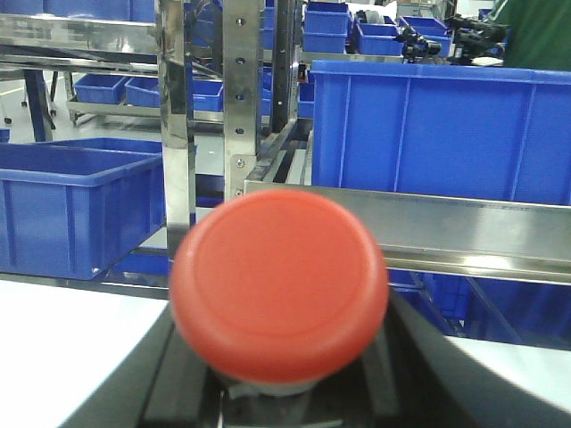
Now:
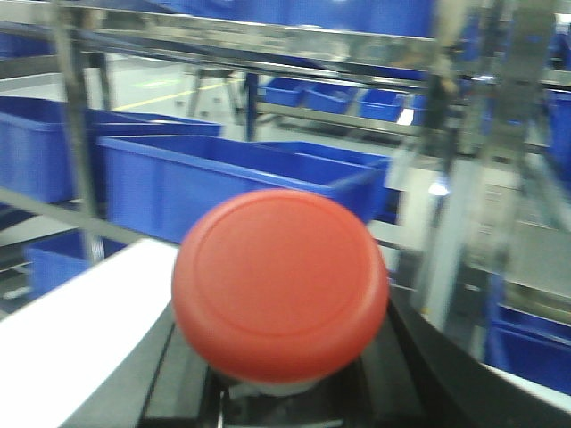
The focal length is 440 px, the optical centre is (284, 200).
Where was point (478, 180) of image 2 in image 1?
[229, 152]
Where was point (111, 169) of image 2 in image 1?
out of view
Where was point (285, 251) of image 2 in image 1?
moved
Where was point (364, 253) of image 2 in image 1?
moved
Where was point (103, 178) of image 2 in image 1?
out of view
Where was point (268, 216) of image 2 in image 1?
moved
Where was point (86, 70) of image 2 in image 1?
out of view
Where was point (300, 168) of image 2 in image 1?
[87, 164]
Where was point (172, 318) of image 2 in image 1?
on the gripper
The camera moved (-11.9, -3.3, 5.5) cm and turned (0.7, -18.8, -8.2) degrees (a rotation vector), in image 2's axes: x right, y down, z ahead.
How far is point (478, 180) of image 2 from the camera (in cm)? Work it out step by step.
Same point in image 1: (229, 152)
Lens distortion: small
With the camera's turn undone = (229, 152) rotated by (-0.7, 18.8, 8.2) degrees = (382, 160)
Disparity in x = 382 - 478 = -96 px
Pixels from centre = 382 - 284 = 98 px
Depth = (focal length * move right - pixels from centre * move ahead) / disparity = (440 * (-11.9) - 98 * 5.5) / (-96) = (-5236 - 539) / (-96) = -5775 / (-96) = 60.2 cm
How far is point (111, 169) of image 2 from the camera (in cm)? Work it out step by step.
Same point in image 1: out of view, so can't triangulate
Estimated depth ~ 84.3 cm
